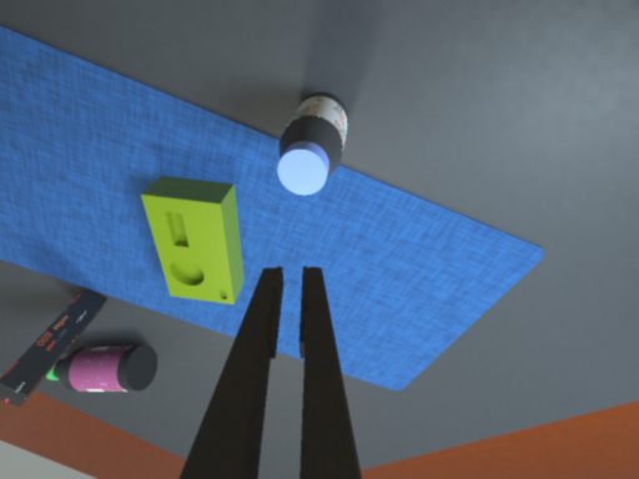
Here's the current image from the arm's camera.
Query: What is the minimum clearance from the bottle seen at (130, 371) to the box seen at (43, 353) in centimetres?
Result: 5.6 centimetres
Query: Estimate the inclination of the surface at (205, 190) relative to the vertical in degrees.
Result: 0 degrees
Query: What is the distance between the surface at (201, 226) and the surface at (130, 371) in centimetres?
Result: 30.2 centimetres
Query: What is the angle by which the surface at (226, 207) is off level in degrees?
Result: 89 degrees
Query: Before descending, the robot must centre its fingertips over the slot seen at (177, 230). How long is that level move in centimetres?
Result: 17.8 centimetres
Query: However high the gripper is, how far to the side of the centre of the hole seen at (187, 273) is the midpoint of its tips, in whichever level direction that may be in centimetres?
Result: 21.7 centimetres
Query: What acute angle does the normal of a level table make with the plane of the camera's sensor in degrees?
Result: 53 degrees
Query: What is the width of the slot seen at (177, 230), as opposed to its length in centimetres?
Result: 1.6 centimetres
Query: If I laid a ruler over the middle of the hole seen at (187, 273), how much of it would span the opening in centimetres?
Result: 3.7 centimetres
